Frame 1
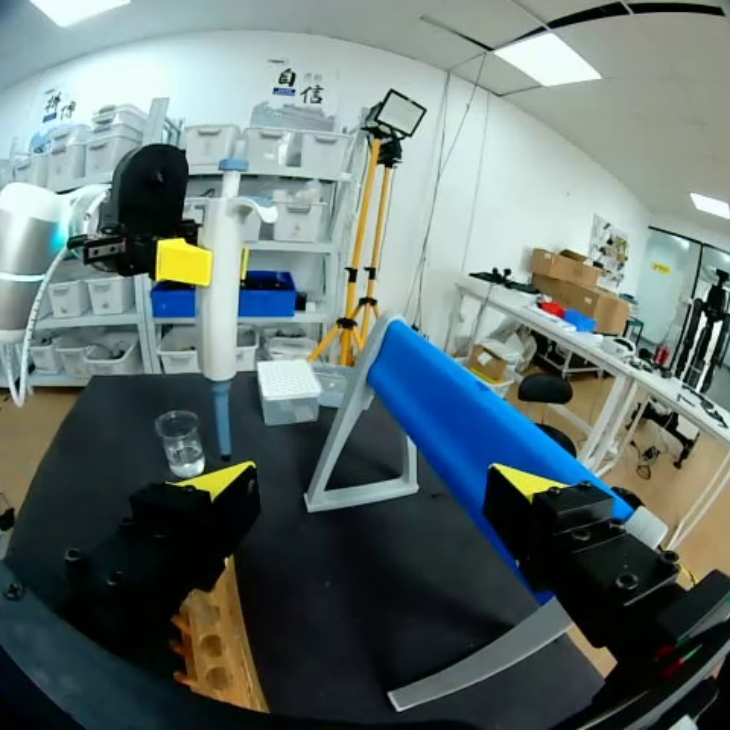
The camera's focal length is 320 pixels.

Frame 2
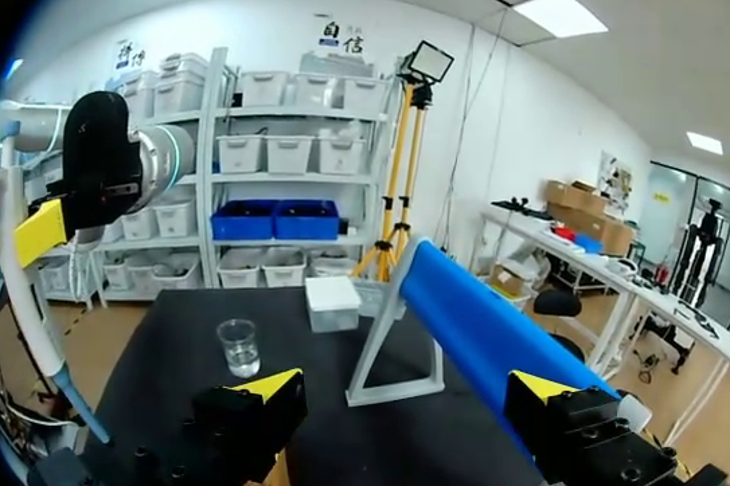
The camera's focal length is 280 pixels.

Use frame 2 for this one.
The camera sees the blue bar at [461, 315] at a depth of 235 mm.
